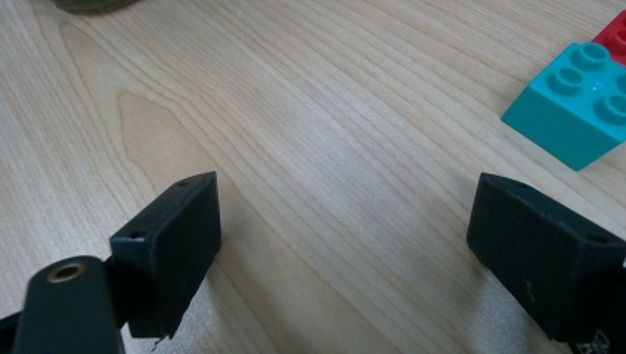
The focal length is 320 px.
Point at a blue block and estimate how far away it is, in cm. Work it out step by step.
Pixel: (566, 112)
Edge pixels: (541, 73), (617, 143)
Span in pixels = sqrt((617 - 541)**2 + (143 - 73)**2) = 103 px
Real span ~ 3.1 cm
Depth = focal length * real span / span in pixels = 320 * 3.1 / 103 = 9.6 cm
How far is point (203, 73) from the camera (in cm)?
13.2
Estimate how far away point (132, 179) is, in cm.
11.2
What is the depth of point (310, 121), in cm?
12.2
